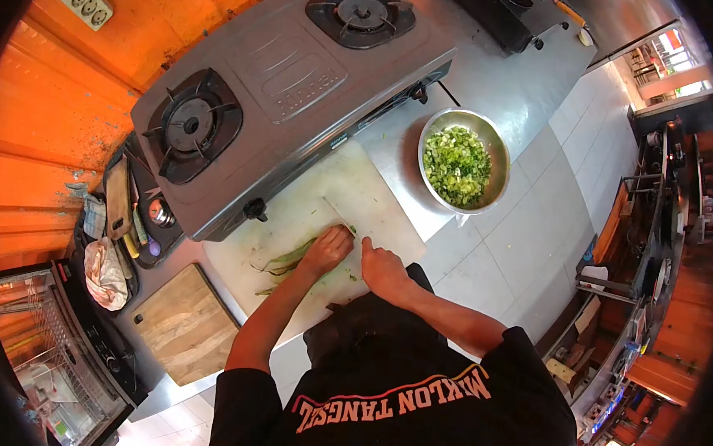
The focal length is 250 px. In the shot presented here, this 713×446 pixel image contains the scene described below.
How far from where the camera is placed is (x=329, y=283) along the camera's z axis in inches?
22.71

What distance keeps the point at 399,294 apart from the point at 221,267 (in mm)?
438

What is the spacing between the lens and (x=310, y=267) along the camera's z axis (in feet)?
1.656

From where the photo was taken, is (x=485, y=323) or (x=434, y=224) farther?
(x=434, y=224)

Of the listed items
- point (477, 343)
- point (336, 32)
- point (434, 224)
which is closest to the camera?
point (477, 343)

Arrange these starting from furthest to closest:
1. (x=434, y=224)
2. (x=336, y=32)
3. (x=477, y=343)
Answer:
(x=434, y=224), (x=336, y=32), (x=477, y=343)

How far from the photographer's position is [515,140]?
0.653 metres

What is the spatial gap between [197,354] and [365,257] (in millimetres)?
597

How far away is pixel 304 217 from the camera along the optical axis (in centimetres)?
56.4

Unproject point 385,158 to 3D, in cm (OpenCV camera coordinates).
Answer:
(7.0, -15.5, 59.1)

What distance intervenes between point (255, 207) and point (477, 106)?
68.5 cm

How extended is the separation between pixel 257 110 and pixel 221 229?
238 mm

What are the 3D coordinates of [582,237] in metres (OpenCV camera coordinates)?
(2.084, 0.158, 1.594)

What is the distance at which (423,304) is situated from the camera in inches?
15.24

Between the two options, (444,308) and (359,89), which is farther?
(359,89)

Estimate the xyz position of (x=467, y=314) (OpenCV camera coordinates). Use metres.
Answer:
(0.188, 0.157, 0.375)

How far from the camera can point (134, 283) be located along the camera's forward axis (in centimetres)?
53.1

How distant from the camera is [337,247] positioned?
0.506m

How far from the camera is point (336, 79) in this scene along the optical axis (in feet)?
1.368

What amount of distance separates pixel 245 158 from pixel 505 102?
78.6 cm

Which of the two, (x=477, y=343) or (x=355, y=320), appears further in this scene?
(x=355, y=320)

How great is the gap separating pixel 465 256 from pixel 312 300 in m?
1.176

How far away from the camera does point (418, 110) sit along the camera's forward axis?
608 mm
